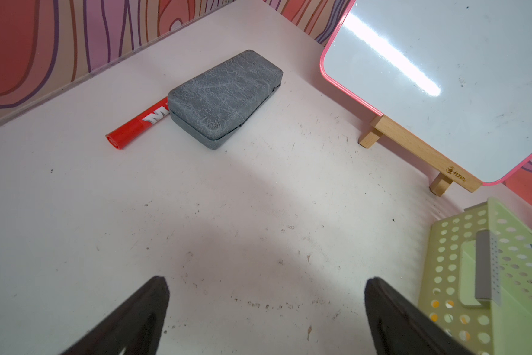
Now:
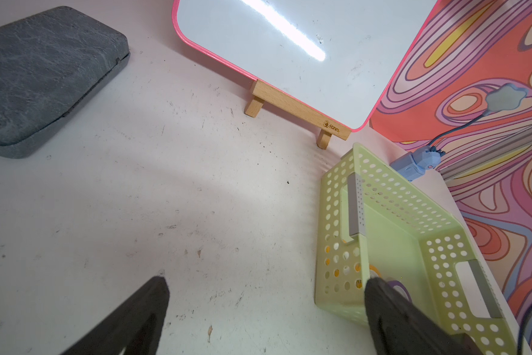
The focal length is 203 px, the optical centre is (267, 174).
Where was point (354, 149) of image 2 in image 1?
[488, 203]
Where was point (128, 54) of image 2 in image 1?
[279, 84]
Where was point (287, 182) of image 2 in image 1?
[393, 219]
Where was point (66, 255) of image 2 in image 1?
[227, 223]
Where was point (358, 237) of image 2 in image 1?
[490, 304]
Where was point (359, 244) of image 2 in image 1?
[490, 312]
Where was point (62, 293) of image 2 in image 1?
[222, 249]
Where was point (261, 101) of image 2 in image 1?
[379, 135]
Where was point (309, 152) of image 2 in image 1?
[420, 195]
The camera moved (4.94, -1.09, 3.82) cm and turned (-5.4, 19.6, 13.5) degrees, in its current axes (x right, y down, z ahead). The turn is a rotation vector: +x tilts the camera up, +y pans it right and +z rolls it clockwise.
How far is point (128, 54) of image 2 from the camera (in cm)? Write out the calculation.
Same point in image 1: (279, 84)
Lens distortion: small, but non-square pixels can throw off triangulation
Depth by eye ≈ 24.1 cm
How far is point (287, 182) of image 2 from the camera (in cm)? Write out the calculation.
Same point in image 1: (393, 219)
Lens distortion: small
Corrected for the turn = (393, 219) rotated by (5.4, -19.6, -13.5) degrees = (314, 176)
Disparity in x = 314 − 287 = 27 px
Pixels from centre = 314 − 267 = 47 px
Depth = (focal length × move right − pixels from centre × move ahead) / disparity = (203 × 4.94 − 47 × 3.82) / 27 = (1002.82 − 179.54) / 27 = 823.28 / 27 = 30.5 cm
